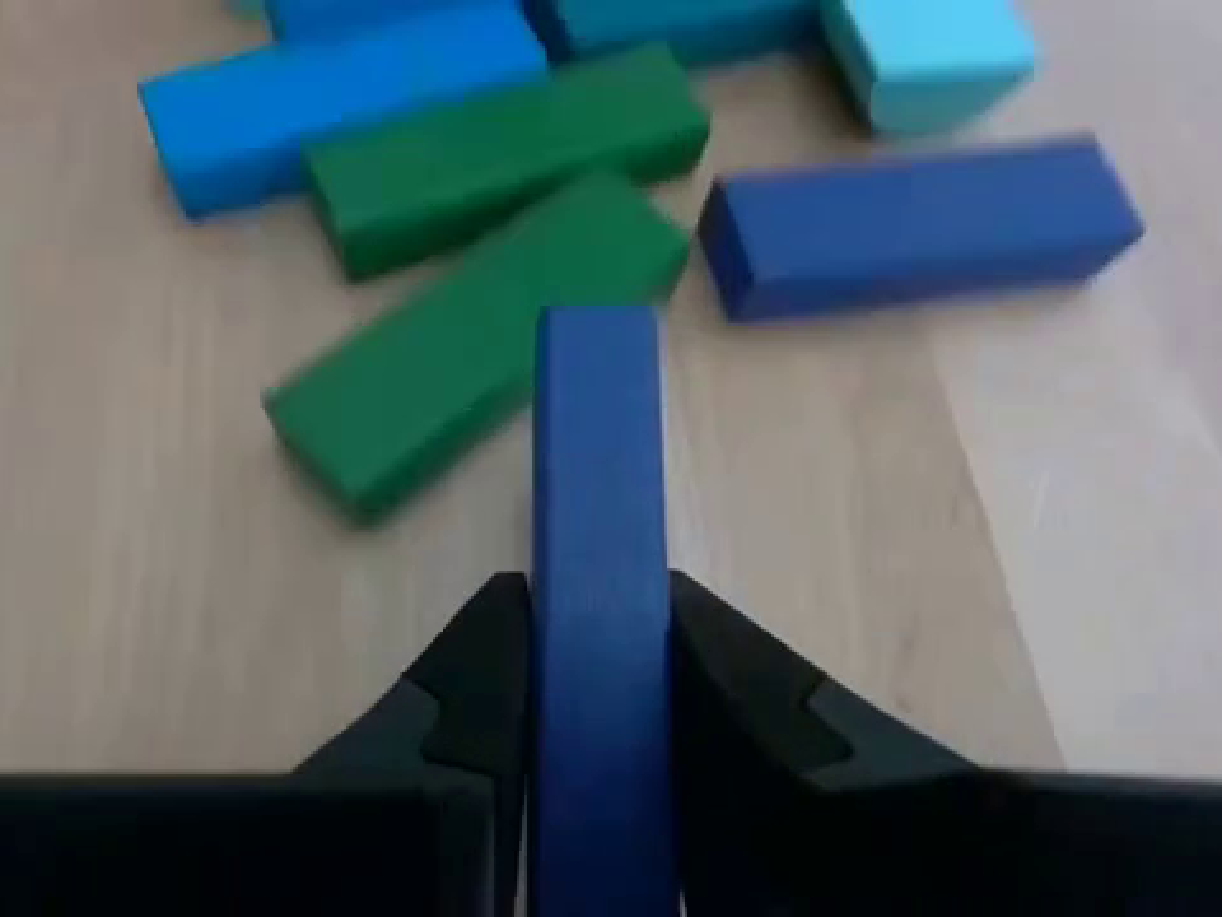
the small blue block @ (1009, 217) overall length	8 centimeters
the small blue block @ (1009, 217) est. width	3 centimeters
distance the dark blue bar @ (602, 803) to the light-blue cube @ (938, 54)	16 centimeters
front-most of the green bar @ (398, 398), the dark blue bar @ (602, 803)	the dark blue bar
